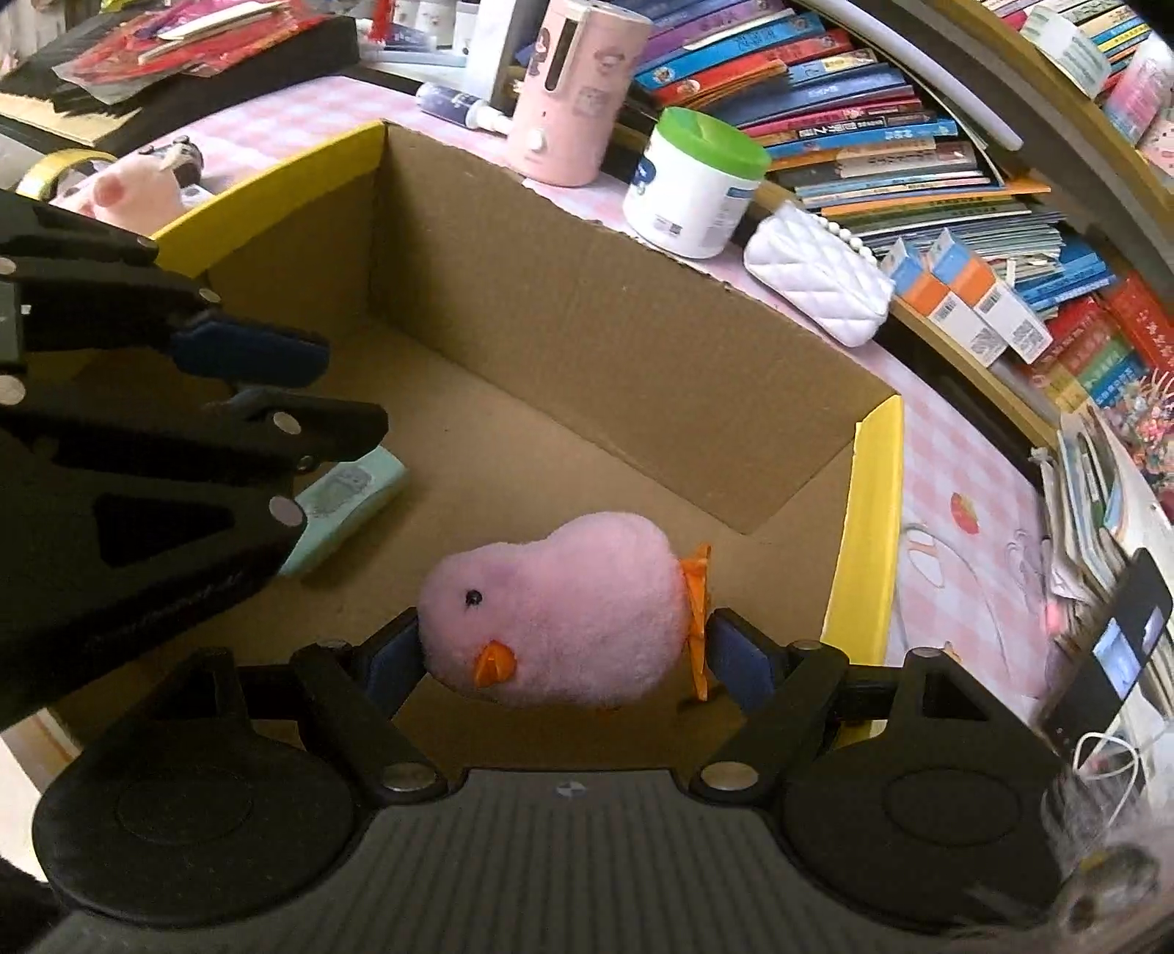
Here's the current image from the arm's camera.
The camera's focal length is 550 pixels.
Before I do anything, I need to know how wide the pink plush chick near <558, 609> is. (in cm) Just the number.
3.8
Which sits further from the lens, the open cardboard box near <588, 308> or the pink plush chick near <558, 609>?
open cardboard box
